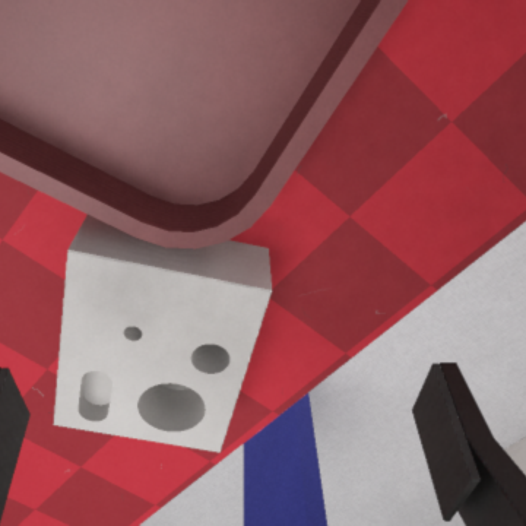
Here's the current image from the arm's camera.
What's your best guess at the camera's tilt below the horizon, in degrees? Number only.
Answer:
59
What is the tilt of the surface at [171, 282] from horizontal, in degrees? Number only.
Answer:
0
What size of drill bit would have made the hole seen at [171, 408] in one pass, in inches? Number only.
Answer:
1
